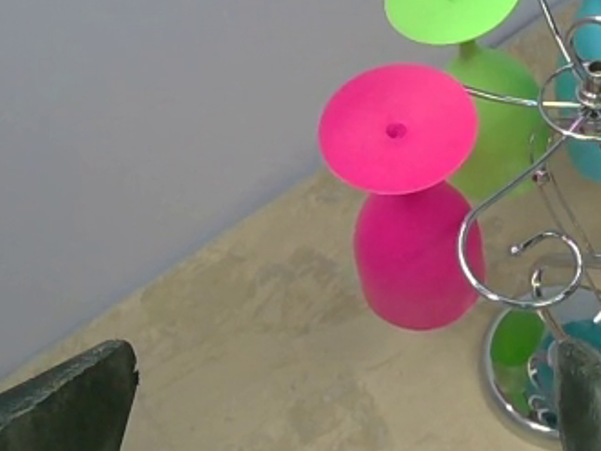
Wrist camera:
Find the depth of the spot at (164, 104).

0.656 m from the camera.

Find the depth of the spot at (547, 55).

0.802 m from the camera.

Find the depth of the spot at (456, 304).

0.418 m from the camera.

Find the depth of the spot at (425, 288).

0.402 m from the camera.

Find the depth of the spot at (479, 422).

0.578 m from the camera.

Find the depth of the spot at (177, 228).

0.752 m from the camera.

